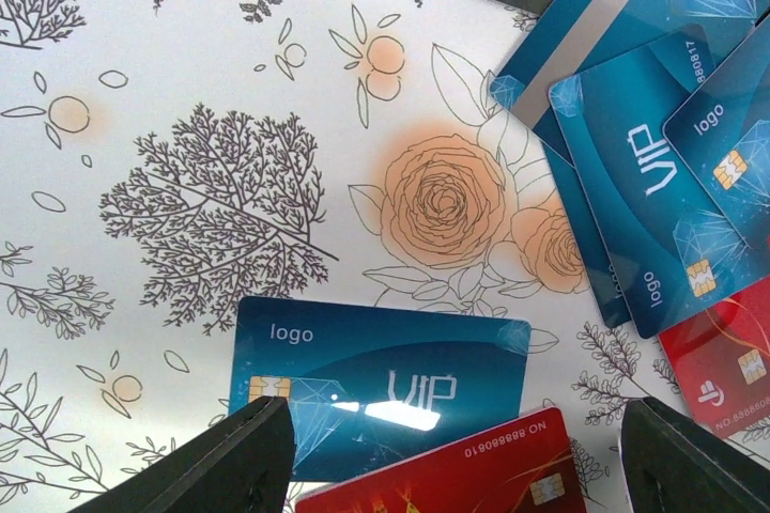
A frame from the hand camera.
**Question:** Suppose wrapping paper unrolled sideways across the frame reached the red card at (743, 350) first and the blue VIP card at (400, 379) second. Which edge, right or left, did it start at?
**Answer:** right

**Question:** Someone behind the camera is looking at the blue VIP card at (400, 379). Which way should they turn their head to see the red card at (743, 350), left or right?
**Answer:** right

